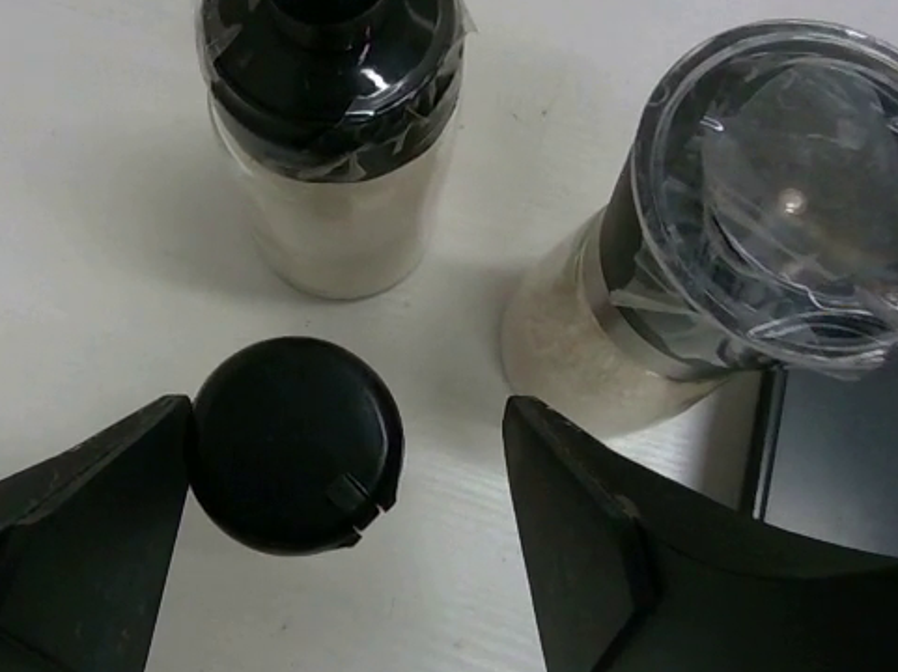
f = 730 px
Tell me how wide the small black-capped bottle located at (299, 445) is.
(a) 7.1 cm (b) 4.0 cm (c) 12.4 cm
(b)
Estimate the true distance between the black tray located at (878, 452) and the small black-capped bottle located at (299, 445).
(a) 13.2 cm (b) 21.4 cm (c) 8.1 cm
(b)
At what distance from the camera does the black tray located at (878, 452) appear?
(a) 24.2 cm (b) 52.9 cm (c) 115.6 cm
(a)
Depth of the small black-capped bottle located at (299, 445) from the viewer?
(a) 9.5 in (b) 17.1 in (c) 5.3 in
(c)
